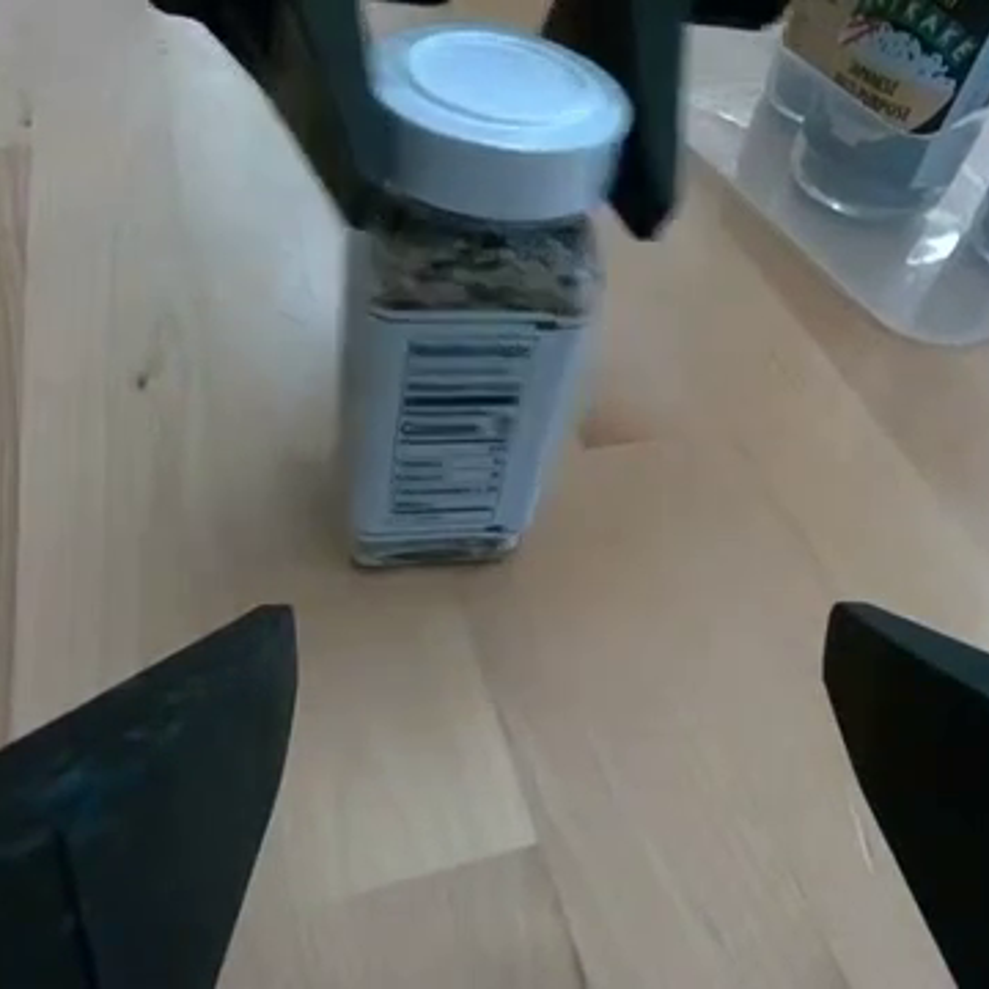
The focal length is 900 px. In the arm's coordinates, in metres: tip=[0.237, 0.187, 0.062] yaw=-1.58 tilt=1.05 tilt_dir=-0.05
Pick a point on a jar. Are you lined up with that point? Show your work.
Jar: pixel (454, 328)
Where the gripper would land, going straight down: (522, 870)
Error right in the image ≈ -0.018 m
Error up in the image ≈ 0.074 m
Image right, in the arm's axes = (cos(yaw), sin(yaw)) = (cos(-1.58), sin(-1.58)) = (-0.009, -1.000)
Image up, in the arm's axes = (-sin(yaw), cos(yaw)) = (1.000, -0.009)
Move = error right × image right + error up × image up = -0.018 × (-0.009, -1.000) + 0.074 × (1.000, -0.009) = (0.074, 0.017) m
New position = tip + move = (0.237, 0.187) + (0.074, 0.017) = (0.311, 0.204) m
Length of the move = √(0.074² + 0.017²) = 0.076 m
Lined up (within 0.02 m)? 0.076 ≥ 0.02, so no
